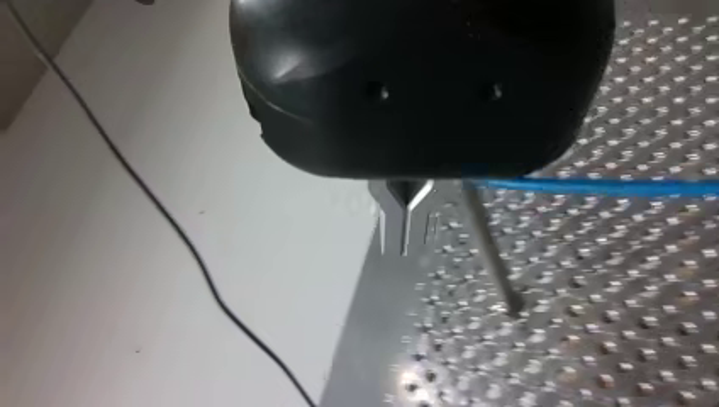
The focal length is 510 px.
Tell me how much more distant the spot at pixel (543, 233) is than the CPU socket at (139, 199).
There isn't a CPU socket in this view.
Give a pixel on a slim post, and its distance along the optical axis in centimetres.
(487, 246), 26.7 cm
